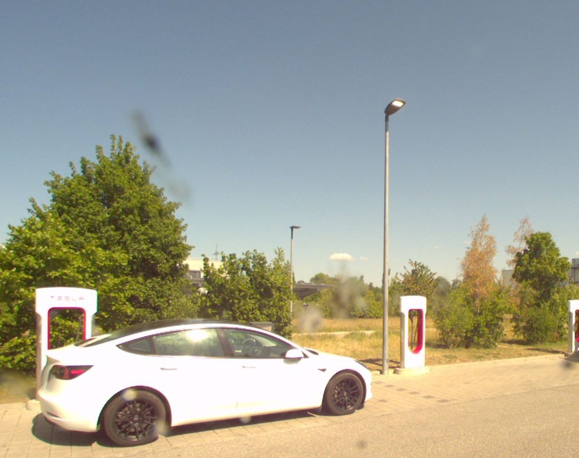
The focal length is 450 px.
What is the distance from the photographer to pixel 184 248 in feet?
43.4

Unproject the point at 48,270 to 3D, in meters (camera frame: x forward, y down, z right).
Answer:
(9.44, 0.86, -4.45)

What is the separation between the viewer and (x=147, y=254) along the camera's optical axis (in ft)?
40.8

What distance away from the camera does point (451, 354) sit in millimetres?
12230

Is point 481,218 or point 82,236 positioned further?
point 481,218

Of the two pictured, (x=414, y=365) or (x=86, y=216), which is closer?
(x=414, y=365)

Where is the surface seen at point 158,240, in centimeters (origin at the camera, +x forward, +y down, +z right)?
(1273, 38, -331)

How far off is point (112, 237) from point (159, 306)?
6.85 ft

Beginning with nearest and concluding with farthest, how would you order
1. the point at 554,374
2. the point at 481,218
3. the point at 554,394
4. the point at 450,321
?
1. the point at 554,394
2. the point at 554,374
3. the point at 450,321
4. the point at 481,218

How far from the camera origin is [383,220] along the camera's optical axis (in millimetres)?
10404

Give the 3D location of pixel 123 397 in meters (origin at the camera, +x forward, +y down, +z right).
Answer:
(5.39, 1.94, -1.90)

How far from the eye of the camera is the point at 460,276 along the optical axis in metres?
33.8

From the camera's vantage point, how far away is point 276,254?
3479 centimetres

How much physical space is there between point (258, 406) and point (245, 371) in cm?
54

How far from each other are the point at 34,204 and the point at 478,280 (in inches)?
1171

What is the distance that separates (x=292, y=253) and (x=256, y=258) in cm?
1045

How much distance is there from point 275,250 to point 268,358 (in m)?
28.7

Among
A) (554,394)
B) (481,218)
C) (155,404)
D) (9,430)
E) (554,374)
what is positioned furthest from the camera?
(481,218)

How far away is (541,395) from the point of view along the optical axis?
713cm

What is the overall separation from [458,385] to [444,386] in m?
0.34

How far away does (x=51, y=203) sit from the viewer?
13289 mm

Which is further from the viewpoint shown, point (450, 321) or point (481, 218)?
point (481, 218)

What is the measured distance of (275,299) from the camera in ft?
36.3
